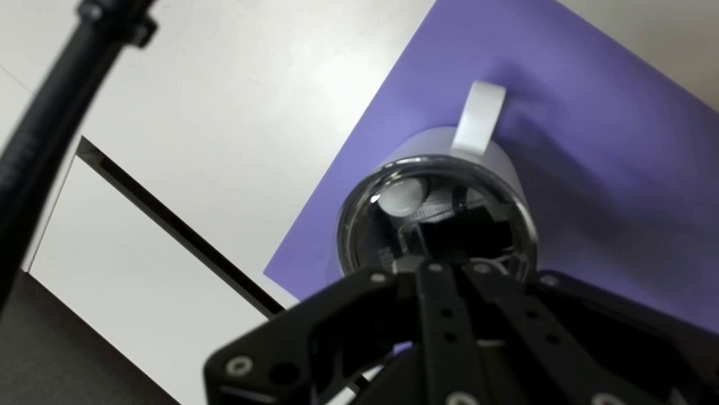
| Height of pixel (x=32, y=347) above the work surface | 1.4 inches |
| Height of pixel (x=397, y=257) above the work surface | 3.7 inches |
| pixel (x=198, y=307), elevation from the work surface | 0.0 inches |
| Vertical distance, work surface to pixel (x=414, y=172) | 3.8 inches |
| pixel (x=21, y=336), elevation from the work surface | 1.4 inches |
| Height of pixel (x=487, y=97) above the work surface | 3.2 inches |
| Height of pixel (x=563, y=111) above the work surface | 0.0 inches |
